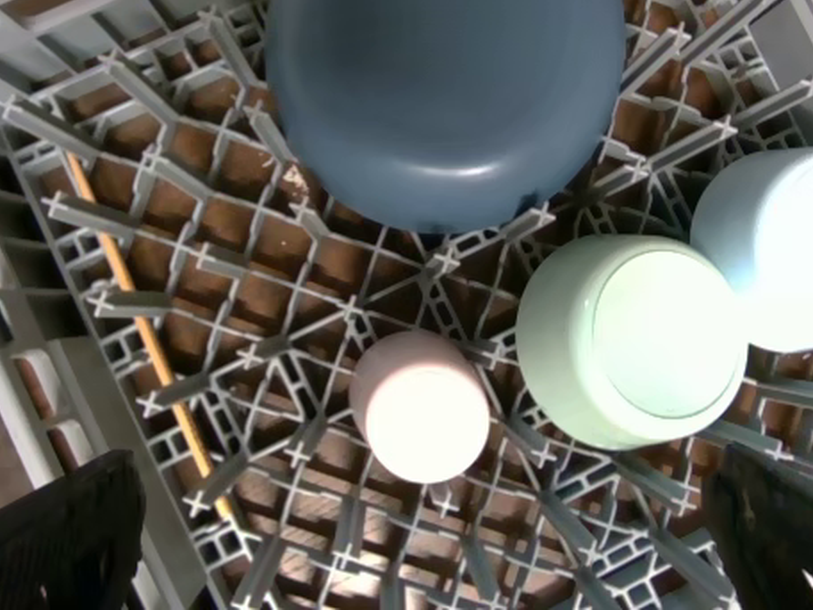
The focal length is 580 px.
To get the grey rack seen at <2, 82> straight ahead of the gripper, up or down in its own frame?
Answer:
up
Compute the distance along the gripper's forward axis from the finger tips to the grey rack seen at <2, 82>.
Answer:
27.4cm
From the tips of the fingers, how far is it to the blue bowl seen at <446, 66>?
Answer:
23.3cm
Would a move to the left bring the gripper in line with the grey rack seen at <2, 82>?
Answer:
yes
